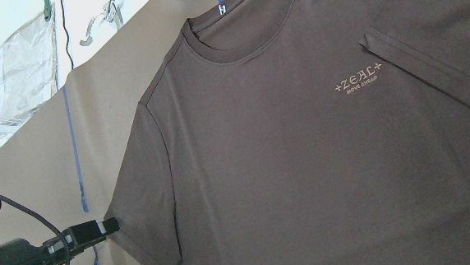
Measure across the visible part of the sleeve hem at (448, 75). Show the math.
Actual size ~ 2.3 cm
Edge pixels: (440, 90), (453, 68)
Apparent size = sqrt((453 - 440)**2 + (90 - 68)**2) = 26 px
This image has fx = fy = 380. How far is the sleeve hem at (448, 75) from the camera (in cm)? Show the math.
Depth = focal length * actual size / apparent size = 380 * 2.3 / 26 = 33.6 cm
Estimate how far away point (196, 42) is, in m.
0.548
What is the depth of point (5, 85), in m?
1.158
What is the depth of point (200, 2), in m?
0.556
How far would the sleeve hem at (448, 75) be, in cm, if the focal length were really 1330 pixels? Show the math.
Depth = focal length * actual size / apparent size = 1330 * 2.3 / 26 = 117.7 cm
